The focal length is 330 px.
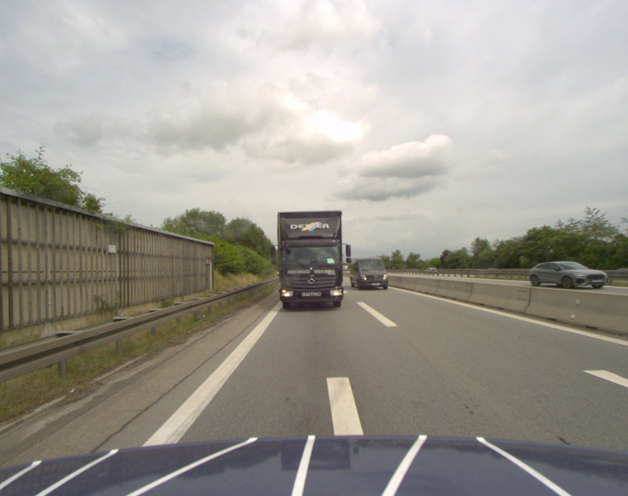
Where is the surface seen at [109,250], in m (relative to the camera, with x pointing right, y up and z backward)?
(-5.49, -0.10, -8.81)

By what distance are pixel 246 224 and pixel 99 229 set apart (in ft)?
163

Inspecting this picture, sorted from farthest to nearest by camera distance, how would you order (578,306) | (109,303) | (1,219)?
1. (109,303)
2. (578,306)
3. (1,219)

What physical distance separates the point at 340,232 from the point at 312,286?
3.01m

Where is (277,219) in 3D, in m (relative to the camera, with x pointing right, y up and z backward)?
(-1.47, 1.09, -13.29)

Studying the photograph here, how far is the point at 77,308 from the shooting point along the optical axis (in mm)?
7477

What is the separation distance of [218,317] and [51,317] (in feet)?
16.1

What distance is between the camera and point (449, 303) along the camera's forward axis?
13553 mm

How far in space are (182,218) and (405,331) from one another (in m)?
37.9

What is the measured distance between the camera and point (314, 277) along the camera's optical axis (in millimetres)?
11529

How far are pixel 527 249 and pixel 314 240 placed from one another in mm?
74210

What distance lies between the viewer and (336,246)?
11833mm

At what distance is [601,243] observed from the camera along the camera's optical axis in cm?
5508

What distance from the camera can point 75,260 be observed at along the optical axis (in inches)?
298

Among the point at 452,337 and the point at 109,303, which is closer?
the point at 452,337

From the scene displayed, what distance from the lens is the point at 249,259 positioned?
44.3 m

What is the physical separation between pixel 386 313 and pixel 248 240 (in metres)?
46.2

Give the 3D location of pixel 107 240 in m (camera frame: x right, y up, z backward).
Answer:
(-5.56, 0.20, -8.81)

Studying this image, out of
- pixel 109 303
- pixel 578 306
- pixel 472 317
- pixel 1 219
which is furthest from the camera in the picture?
pixel 472 317

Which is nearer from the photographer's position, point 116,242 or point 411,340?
point 411,340

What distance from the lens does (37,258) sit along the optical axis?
6.53 meters

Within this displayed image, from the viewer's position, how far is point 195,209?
40869 mm

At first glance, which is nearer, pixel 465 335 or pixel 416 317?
pixel 465 335
